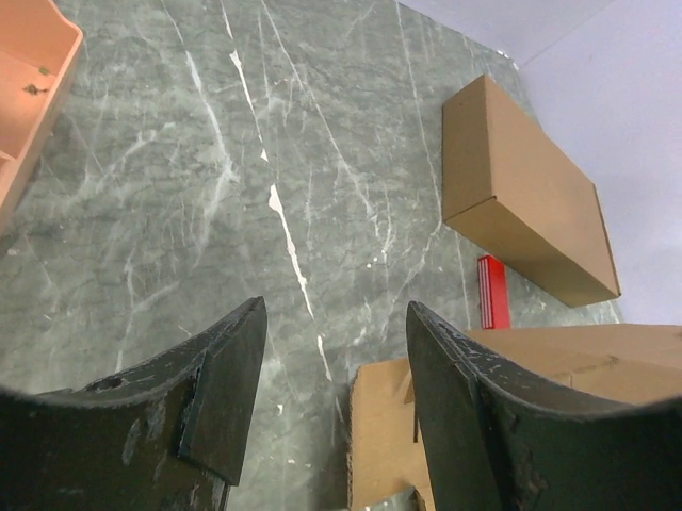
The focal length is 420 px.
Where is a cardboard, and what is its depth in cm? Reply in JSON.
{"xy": [517, 197], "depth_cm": 41.5}
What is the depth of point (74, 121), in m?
0.230
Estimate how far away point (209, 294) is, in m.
0.245
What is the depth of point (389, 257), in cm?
35.6
